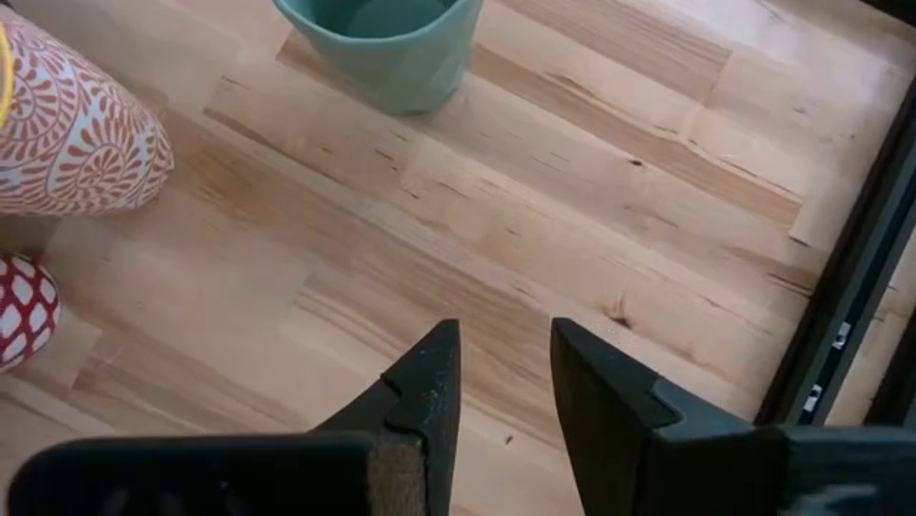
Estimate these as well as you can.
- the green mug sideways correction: left: 0.037 m
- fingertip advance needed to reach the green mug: 0.086 m
